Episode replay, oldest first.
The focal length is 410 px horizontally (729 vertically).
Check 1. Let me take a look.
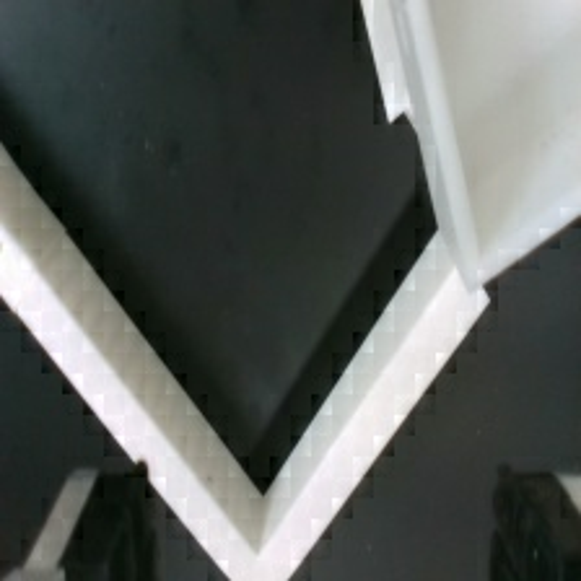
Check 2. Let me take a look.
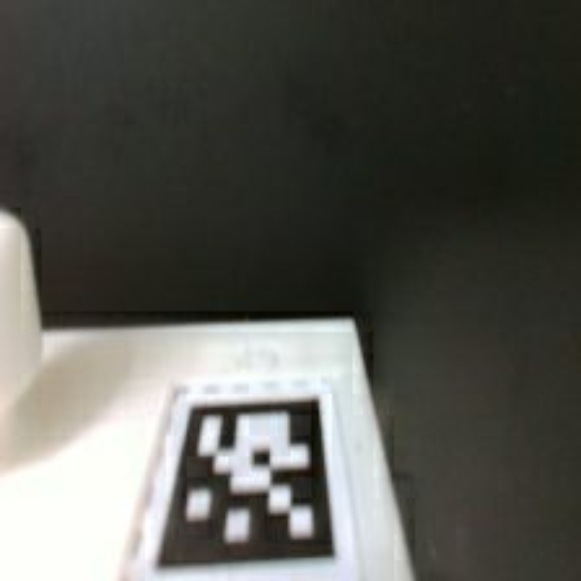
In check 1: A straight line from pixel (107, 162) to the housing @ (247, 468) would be 0.134 m long.
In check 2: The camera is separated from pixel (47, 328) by 0.098 m.
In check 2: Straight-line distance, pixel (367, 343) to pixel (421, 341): 0.013 m.
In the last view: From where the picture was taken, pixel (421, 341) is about 0.099 m away.
